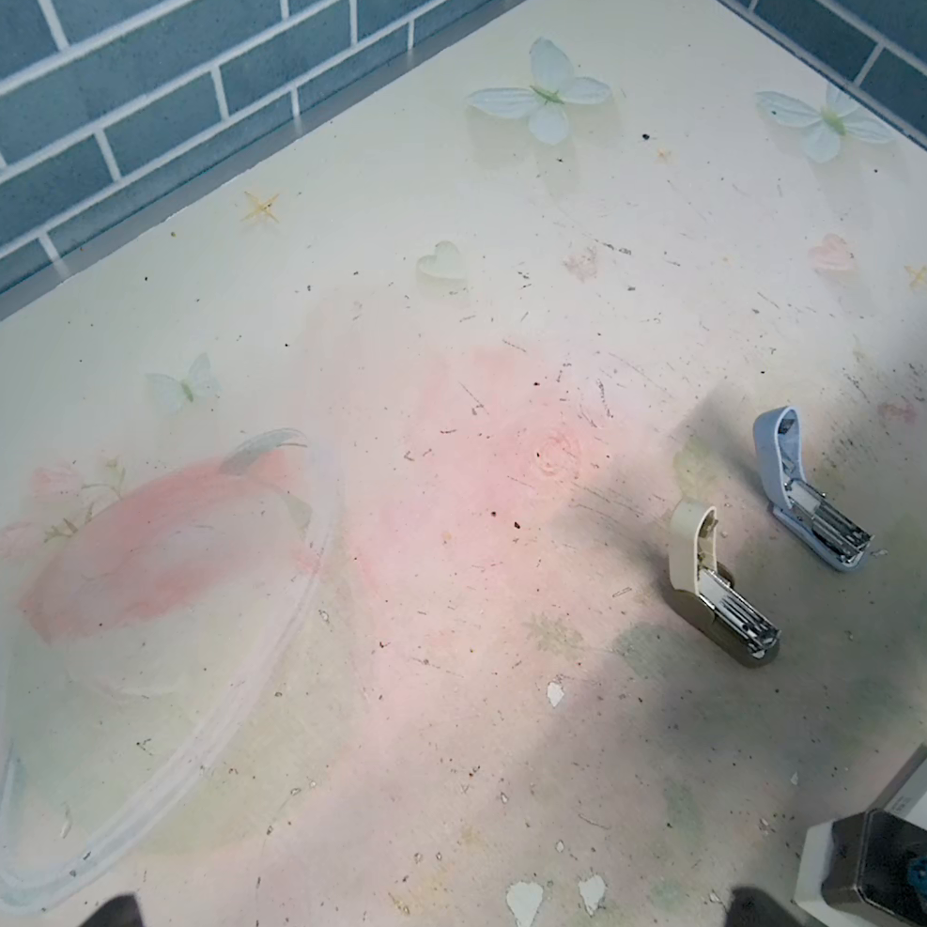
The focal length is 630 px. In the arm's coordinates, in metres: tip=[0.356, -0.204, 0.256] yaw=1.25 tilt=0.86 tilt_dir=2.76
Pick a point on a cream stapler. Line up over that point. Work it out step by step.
Cream stapler: pixel (719, 589)
Going straight down, the gripper lands at: (389, 859)
Offset right in the picture ≈ 0.187 m
Offset up in the picture ≈ 0.129 m
Picture right, in the arm's axes = (cos(yaw), sin(yaw)) = (cos(1.25), sin(1.25)) = (0.315, 0.949)
Picture up, in the arm's axes = (-sin(yaw), cos(yaw)) = (-0.949, 0.315)
Move = offset right × picture right + offset up × picture up = 0.187 × (0.315, 0.949) + 0.129 × (-0.949, 0.315) = (-0.064, 0.218) m
Goal = tip + move = (0.356, -0.204) + (-0.064, 0.218) = (0.292, 0.014) m
Length of the move = √((-0.064)² + 0.218²) = 0.227 m
Lined up before moving (within 0.02 m)? 0.227 ≥ 0.02, so no
